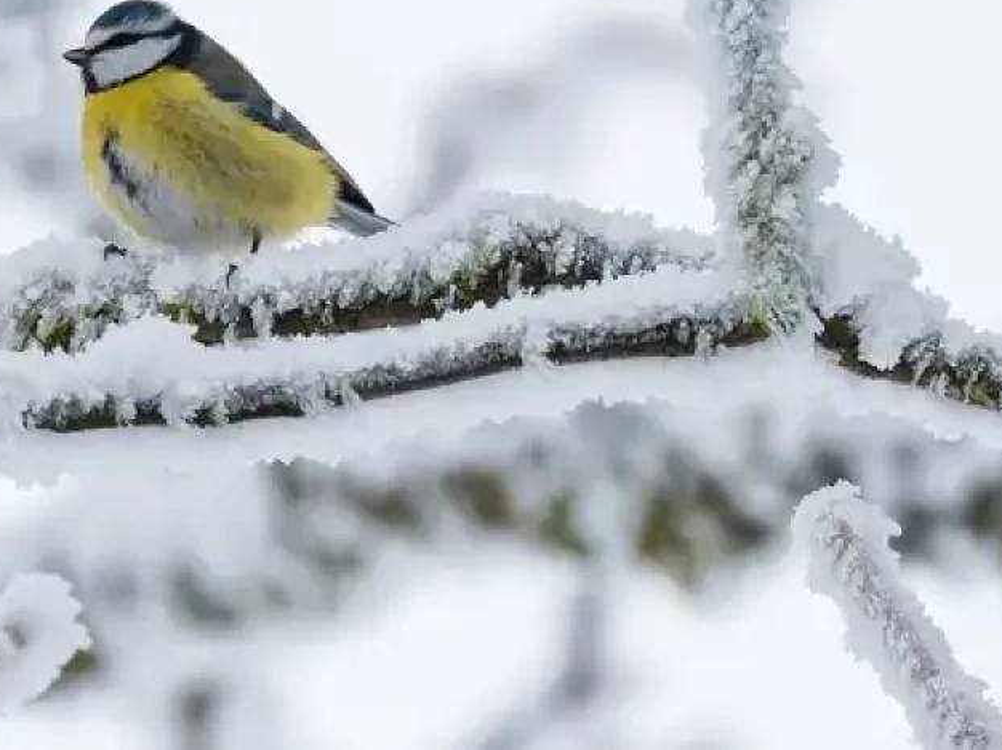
(1) Quick one: depth of the blue tit located at (199, 139), in inches?
Solution: 32.9 inches
(2) will need to grip the blue tit located at (199, 139), how wide is it
Answer in inches.
Solution: 2.3 inches
(3) From end to end, how long is the blue tit located at (199, 139), in inches?
Solution: 4.1 inches
